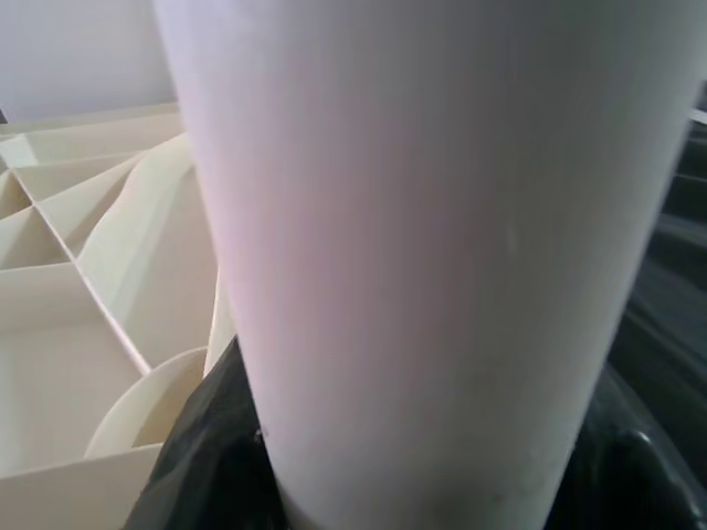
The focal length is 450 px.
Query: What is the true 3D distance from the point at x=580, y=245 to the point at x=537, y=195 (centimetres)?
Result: 1.0
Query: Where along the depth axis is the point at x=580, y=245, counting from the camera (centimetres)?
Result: 5.1
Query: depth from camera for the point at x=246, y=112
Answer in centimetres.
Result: 4.7
